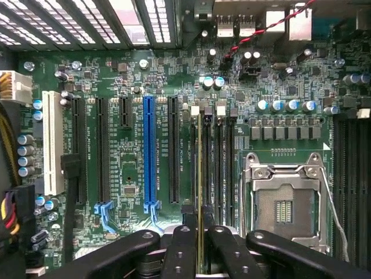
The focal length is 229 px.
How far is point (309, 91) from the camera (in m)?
0.201
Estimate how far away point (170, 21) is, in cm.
15.4
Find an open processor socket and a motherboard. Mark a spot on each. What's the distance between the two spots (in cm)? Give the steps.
Open processor socket: pixel (284, 203), depth ≈ 20.0 cm
Motherboard: pixel (127, 104), depth ≈ 19.3 cm
Difference across the image ≈ 16.1 cm
Depth difference = 20.0 - 19.3 = 0.7 cm
Total distance = √(difference across the image² + depth difference²) = √(16.1² + 0.7²) = 16.1 cm
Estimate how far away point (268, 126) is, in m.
0.200
